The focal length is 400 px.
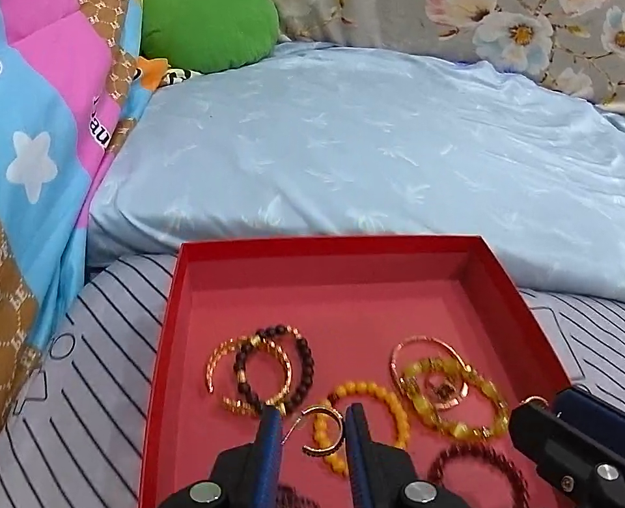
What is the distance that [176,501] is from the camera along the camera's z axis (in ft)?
0.217

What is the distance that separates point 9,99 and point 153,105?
35.2 cm

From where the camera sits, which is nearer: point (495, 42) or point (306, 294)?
point (306, 294)

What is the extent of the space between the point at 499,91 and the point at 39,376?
98.6cm

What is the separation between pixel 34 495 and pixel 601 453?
284 millimetres

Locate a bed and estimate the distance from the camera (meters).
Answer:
(64,475), 0.182 meters

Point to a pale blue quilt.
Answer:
(409, 150)

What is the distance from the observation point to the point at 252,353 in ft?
0.875

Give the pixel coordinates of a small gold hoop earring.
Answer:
(319, 431)

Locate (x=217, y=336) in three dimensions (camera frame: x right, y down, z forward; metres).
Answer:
(-0.069, 0.058, 0.278)

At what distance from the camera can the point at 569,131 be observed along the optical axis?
27.29 inches

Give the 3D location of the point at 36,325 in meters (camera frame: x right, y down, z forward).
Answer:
(-0.227, 0.051, 0.270)

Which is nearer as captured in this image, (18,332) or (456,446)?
(456,446)

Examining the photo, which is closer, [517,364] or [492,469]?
[492,469]

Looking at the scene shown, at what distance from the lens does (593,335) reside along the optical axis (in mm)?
293

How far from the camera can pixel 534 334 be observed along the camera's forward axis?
0.779 feet

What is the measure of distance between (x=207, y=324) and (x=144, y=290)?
0.237 feet

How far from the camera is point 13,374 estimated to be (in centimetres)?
22.9

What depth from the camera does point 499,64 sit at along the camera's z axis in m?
0.923

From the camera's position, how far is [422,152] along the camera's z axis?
0.473 m

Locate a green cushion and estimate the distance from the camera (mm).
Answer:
(208,23), 741 mm
